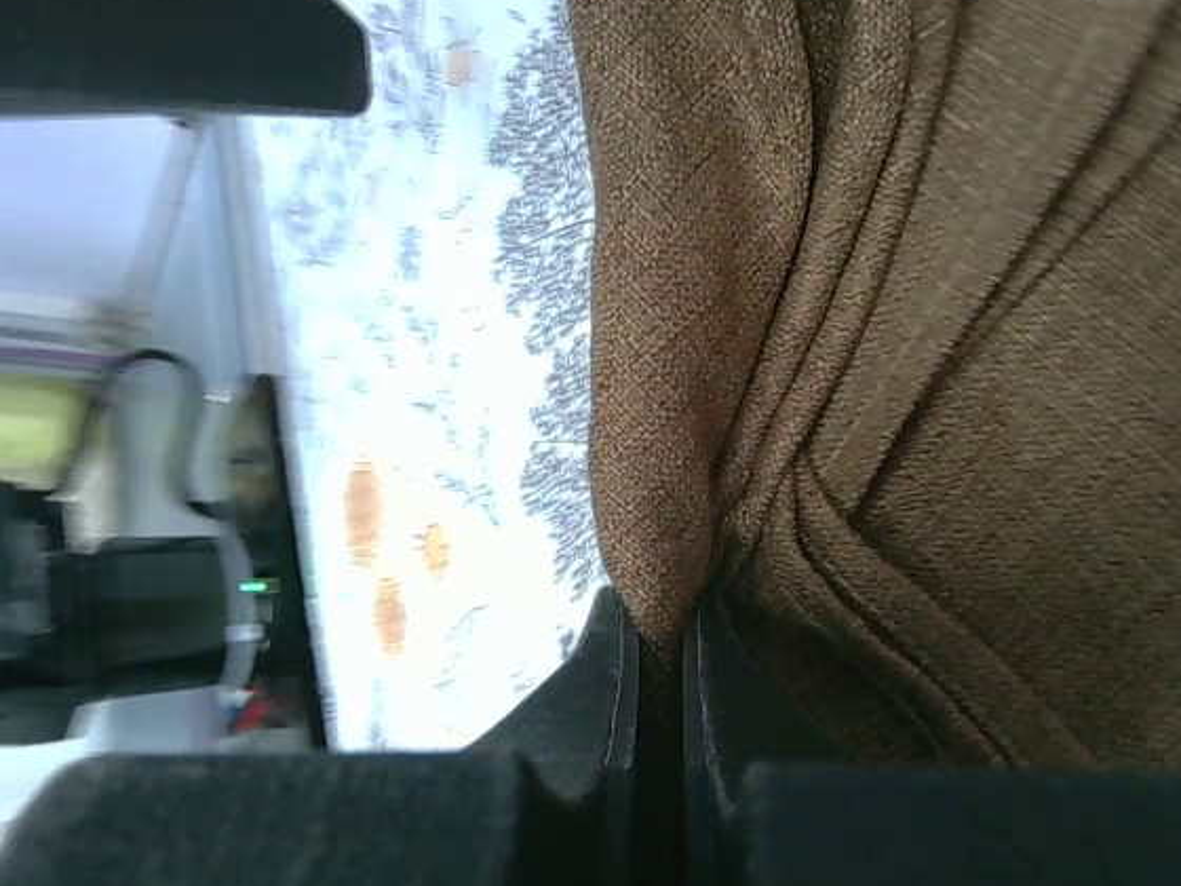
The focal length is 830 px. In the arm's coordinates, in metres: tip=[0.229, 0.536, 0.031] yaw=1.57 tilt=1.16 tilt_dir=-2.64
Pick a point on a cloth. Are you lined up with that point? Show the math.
Cloth: pixel (973, 317)
Going straight down, the gripper lands at: (711, 605)
Offset right in the picture ≈ 0.056 m
Offset up in the picture ≈ 0.042 m
Picture right, in the arm's axes = (cos(yaw), sin(yaw)) = (cos(1.57), sin(1.57)) = (0.001, 1.000)
Picture up, in the arm's axes = (-sin(yaw), cos(yaw)) = (-1.000, 0.001)
Move = offset right × picture right + offset up × picture up = 0.056 × (0.001, 1.000) + 0.042 × (-1.000, 0.001) = (-0.042, 0.056) m
Target = tip + move = (0.229, 0.536) + (-0.042, 0.056) = (0.187, 0.592) m
Distance to move = √((-0.042)² + 0.056²) = 0.070 m
Lined up (within 0.02 m)? 0.070 ≥ 0.02, so no
